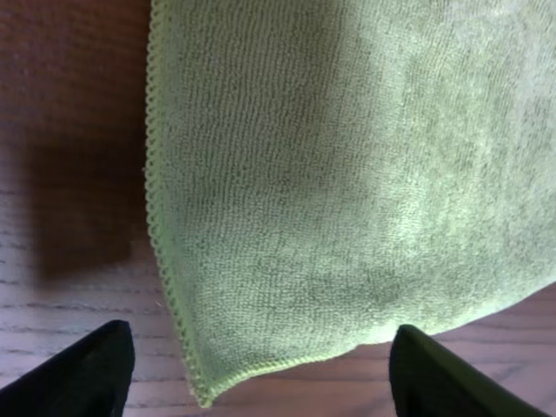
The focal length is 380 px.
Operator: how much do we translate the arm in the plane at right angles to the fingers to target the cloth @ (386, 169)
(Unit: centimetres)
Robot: Right by 5.2 centimeters; up by 2.0 centimeters.
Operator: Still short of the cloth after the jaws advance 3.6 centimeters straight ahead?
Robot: Yes.
